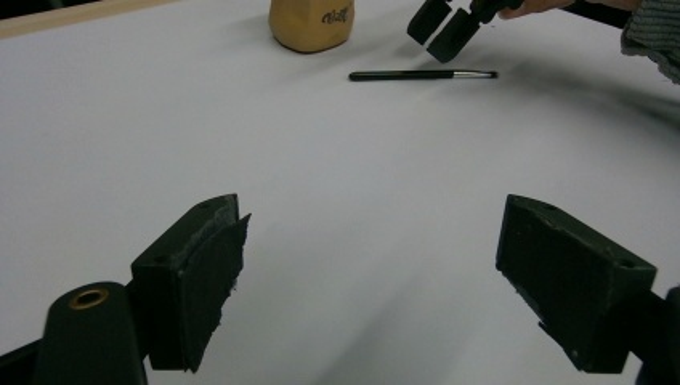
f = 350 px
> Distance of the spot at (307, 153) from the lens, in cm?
24.5 cm
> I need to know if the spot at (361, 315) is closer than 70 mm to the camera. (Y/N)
N
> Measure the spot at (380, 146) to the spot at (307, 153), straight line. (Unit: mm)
55 mm
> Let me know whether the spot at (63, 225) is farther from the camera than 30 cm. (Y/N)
N
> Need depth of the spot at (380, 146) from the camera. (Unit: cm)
25.7 cm
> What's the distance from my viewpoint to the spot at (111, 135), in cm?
23.7 cm
